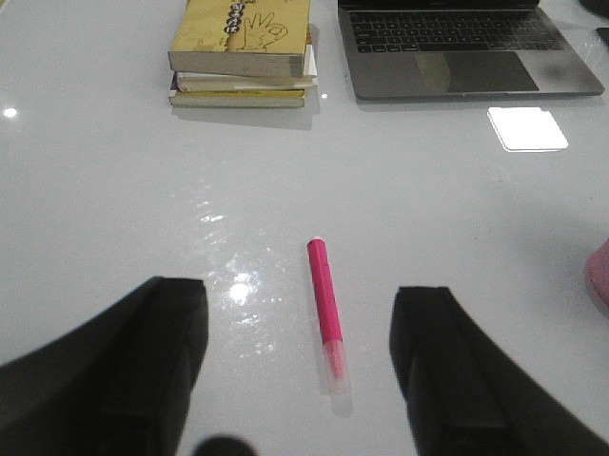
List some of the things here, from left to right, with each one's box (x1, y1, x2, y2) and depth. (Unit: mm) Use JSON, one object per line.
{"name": "book", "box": [168, 0, 310, 77], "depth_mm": 512}
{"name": "book", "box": [169, 76, 305, 107], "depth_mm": 527}
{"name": "book", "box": [177, 45, 318, 92], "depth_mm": 520}
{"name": "pink pen", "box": [307, 238, 350, 394], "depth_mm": 339}
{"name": "gray laptop", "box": [338, 0, 603, 101], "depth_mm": 610}
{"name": "white sticky note pad", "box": [487, 107, 568, 152], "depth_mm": 529}

